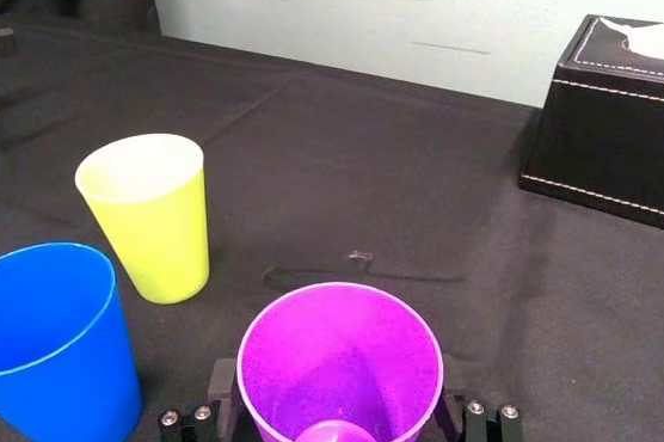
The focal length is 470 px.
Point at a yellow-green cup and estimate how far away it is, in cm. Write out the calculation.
Position in the image: (141, 183)
Opposite edges: (137, 137), (146, 299)
Size in the image = √((146 - 137)² + (299 - 137)²) = 162 px
Real size ≈ 9.2 cm
Depth = focal length × real size / size in the image = 470 × 9.2 / 162 = 26.7 cm
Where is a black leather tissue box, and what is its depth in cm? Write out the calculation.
Position in the image: (606, 147)
Opposite edges: (599, 208), (642, 55)
Size in the image = √((642 - 599)² + (208 - 55)²) = 159 px
Real size ≈ 10.1 cm
Depth = focal length × real size / size in the image = 470 × 10.1 / 159 = 29.9 cm
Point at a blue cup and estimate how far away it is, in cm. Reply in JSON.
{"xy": [28, 332], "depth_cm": 20.6}
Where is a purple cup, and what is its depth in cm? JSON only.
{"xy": [340, 363], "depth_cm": 18.4}
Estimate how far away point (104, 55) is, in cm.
60.8
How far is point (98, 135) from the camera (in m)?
0.436
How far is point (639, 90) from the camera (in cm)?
27.6
